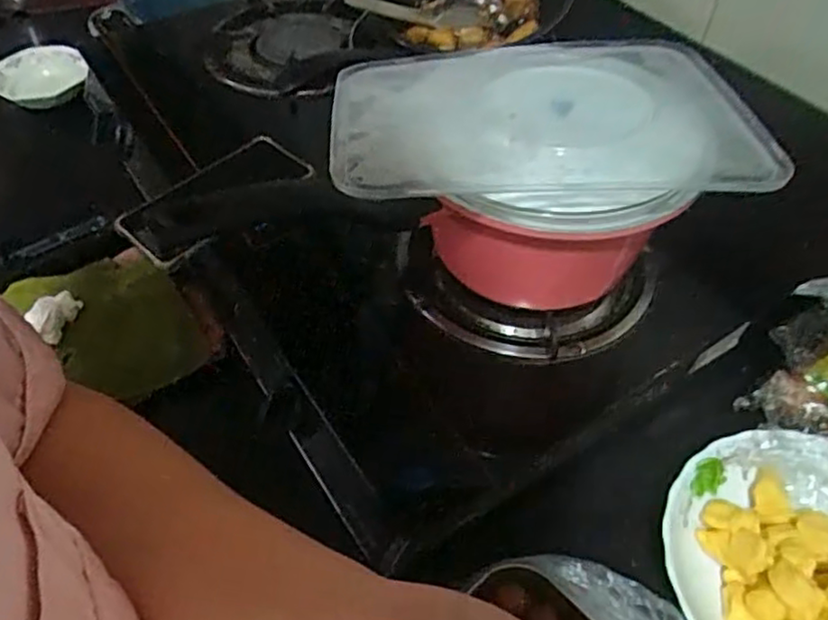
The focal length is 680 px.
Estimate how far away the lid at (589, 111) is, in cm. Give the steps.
Opposite edges: (329, 166), (790, 157)
Actual size ~ 28.8 cm
Apparent size = sqrt((790 - 329)**2 + (166 - 157)**2) = 461 px
Distance = focal length * actual size / apparent size = 680 * 28.8 / 461 = 42.5 cm
